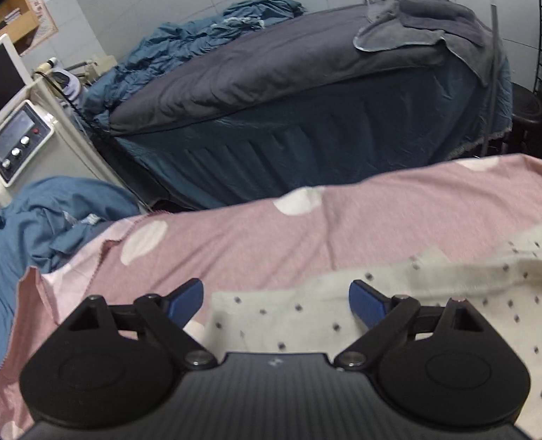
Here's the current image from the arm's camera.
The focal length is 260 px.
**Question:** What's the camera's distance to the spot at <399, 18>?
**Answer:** roughly 39.9 cm

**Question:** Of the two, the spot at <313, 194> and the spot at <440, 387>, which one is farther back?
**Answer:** the spot at <313, 194>

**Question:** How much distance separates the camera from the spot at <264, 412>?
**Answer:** roughly 4.2 cm

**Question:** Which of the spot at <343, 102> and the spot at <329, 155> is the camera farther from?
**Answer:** the spot at <329, 155>

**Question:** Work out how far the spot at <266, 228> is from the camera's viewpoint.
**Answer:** roughly 24.2 cm

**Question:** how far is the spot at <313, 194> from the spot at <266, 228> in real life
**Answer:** roughly 5.6 cm

